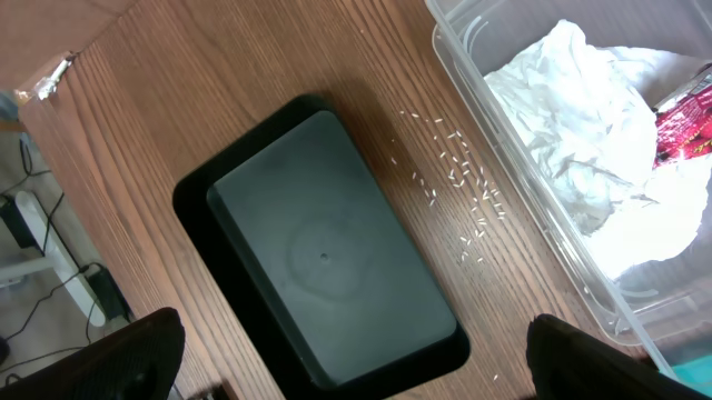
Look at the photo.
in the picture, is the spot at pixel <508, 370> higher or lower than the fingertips lower
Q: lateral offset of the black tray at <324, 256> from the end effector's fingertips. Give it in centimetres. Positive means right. -3.3
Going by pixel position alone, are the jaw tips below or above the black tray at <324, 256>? below
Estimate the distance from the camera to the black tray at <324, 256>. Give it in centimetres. 36.2
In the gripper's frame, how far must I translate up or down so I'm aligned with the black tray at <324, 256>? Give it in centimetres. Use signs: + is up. -13.7
